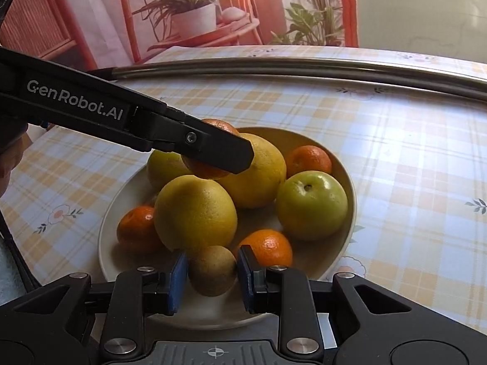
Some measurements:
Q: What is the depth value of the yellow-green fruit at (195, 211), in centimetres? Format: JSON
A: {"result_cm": 18.2}
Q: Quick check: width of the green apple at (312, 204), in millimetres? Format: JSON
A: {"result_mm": 47}
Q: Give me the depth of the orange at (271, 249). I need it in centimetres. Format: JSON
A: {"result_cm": 17.6}
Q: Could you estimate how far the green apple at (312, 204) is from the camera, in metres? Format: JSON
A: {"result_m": 0.183}
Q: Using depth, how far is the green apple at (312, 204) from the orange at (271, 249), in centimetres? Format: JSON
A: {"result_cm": 3.8}
